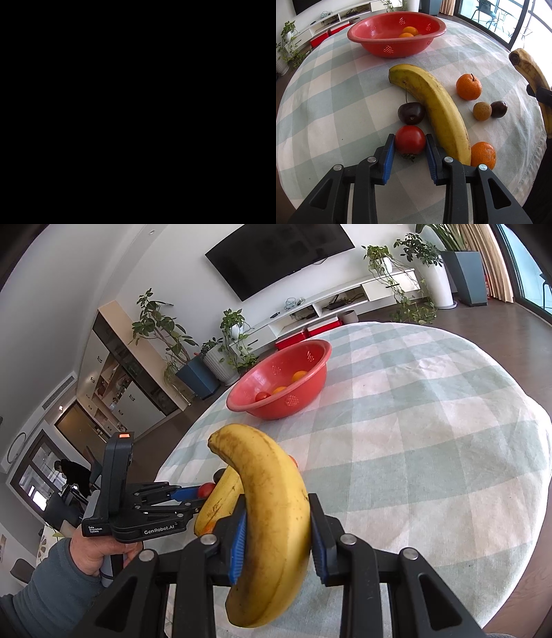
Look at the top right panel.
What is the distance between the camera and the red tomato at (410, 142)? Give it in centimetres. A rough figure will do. 10 cm
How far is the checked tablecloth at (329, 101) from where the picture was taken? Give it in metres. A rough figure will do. 0.15 m
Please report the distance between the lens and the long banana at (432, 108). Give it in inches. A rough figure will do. 5 in
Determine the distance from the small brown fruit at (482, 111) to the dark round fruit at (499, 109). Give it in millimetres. 34 mm
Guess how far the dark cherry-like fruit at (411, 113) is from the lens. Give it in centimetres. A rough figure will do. 12 cm
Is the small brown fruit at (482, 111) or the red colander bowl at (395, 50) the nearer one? the small brown fruit
